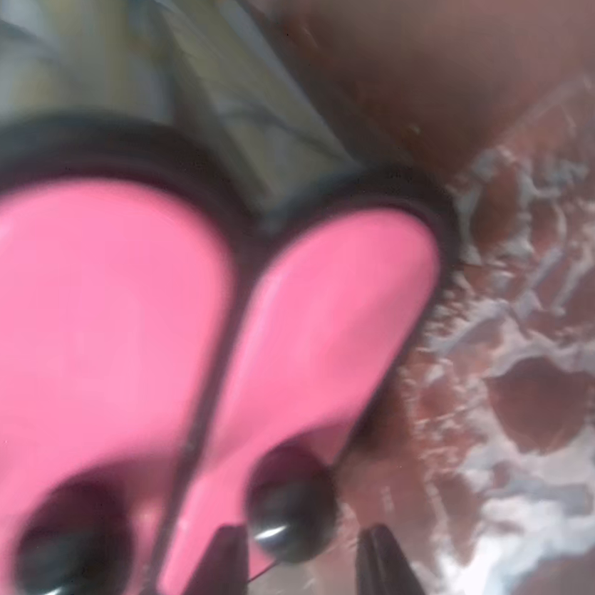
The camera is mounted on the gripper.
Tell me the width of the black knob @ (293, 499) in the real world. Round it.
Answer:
1 inch
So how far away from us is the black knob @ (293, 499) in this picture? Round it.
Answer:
5 inches
